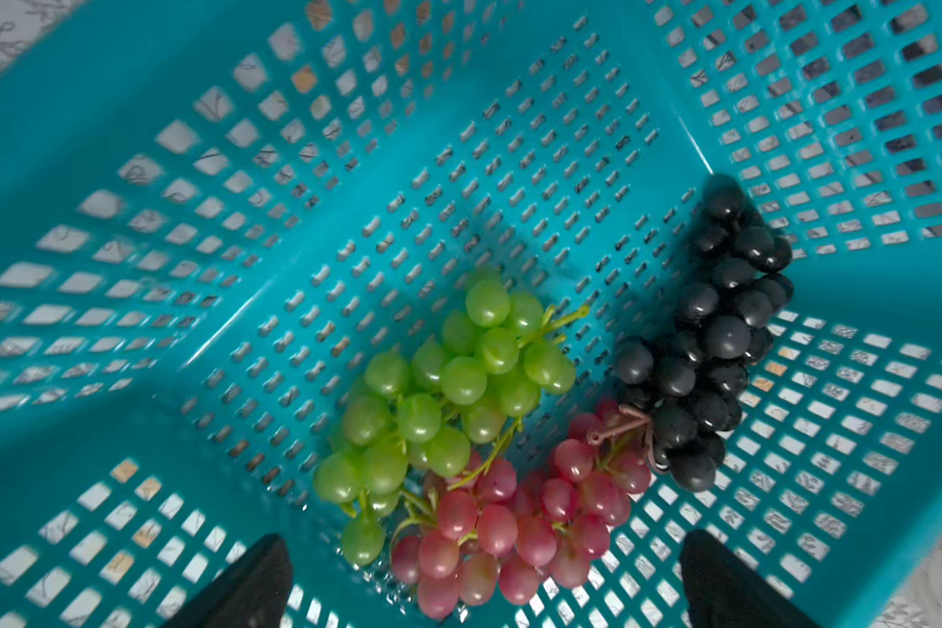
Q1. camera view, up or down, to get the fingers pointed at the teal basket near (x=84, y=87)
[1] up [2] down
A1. [1]

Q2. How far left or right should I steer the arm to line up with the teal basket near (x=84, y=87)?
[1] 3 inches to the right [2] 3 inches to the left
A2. [2]

